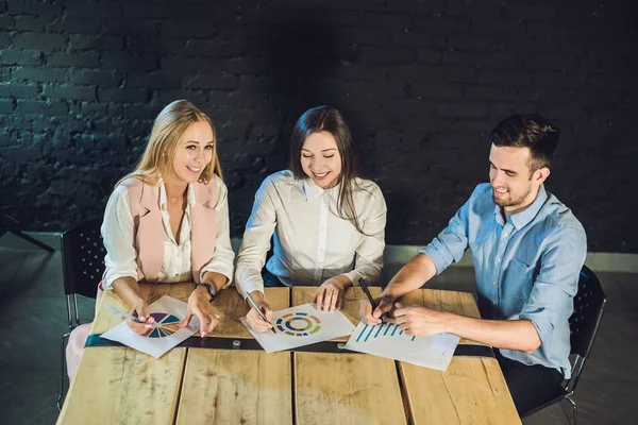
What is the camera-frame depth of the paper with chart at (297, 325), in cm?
207.0
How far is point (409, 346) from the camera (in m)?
1.998
